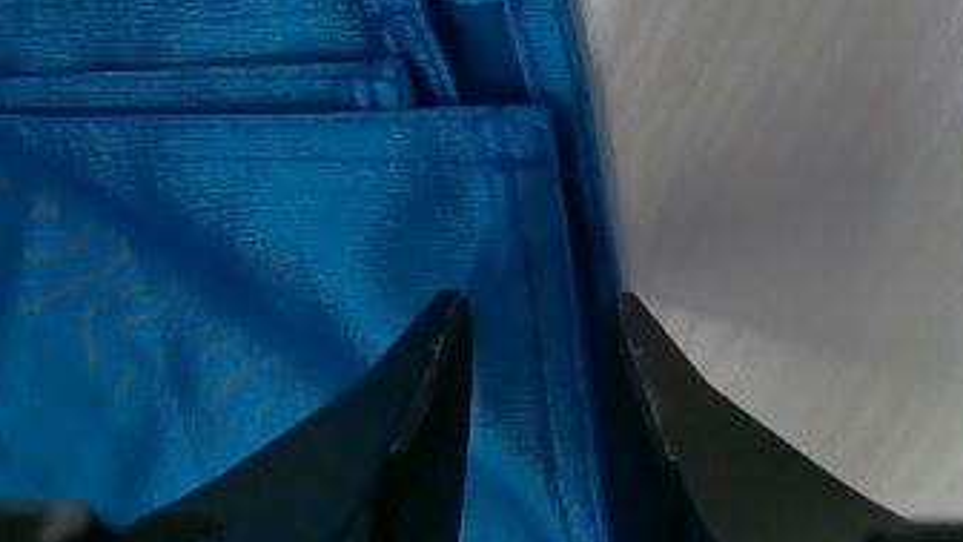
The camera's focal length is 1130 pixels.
**Question:** distance left right from fingers to the cloth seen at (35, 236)?
(1) left 8.5 cm
(2) right 8.5 cm
**Answer:** (1)

**Question:** How far forward until the jaws are level with the cloth?
(1) 3.2 cm
(2) 1.7 cm
**Answer:** (1)

